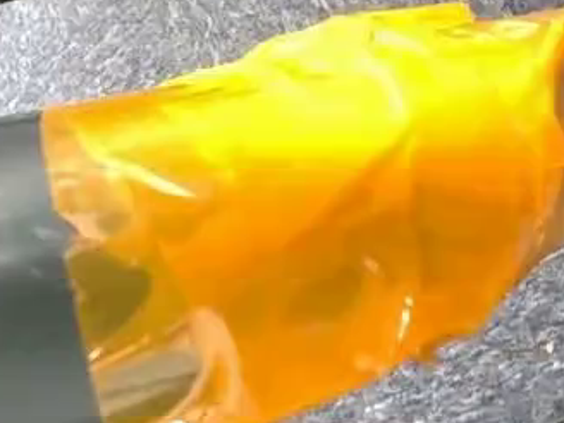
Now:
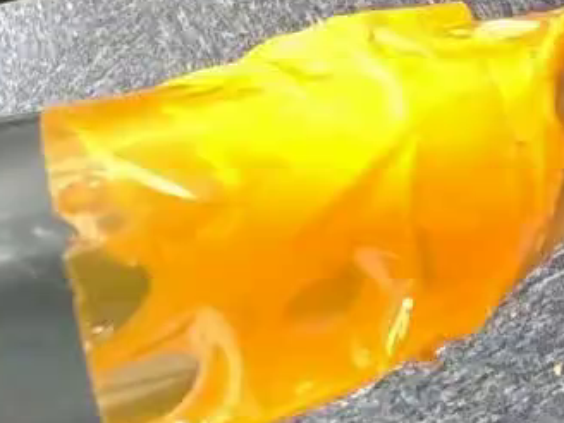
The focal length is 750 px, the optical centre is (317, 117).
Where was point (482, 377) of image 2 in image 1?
[476, 353]
